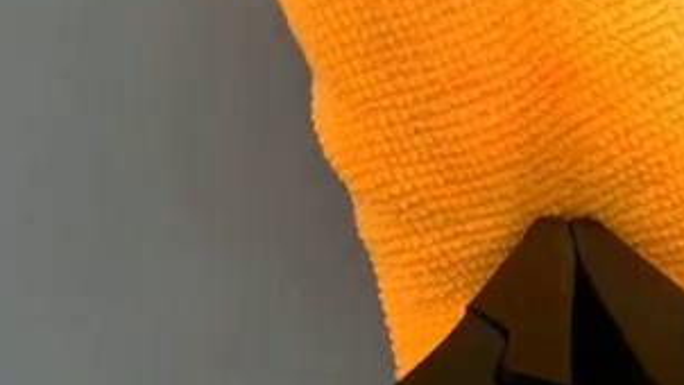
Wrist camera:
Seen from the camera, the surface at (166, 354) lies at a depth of 5.6 in.
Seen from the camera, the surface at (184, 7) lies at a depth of 6.1 in.
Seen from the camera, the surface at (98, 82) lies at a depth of 6.2 in.
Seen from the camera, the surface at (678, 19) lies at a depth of 4.0 in.
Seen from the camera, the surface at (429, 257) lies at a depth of 4.3 in.
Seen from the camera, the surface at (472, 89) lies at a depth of 4.2 in.
